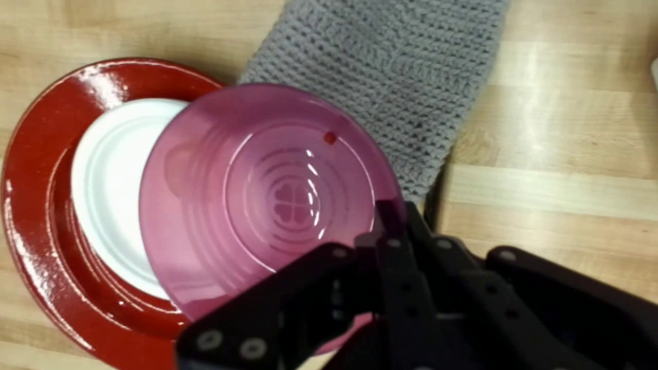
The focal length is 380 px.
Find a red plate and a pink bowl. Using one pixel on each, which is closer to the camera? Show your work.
Red plate: at (30, 205), depth ≈ 28.6 cm
Pink bowl: at (288, 179), depth ≈ 19.5 cm
Compare the depths: 19.5 < 28.6
Closer: pink bowl
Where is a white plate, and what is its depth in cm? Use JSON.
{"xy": [113, 200], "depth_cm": 27.9}
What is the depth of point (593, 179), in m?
0.250
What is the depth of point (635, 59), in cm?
22.6
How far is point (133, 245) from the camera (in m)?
0.291
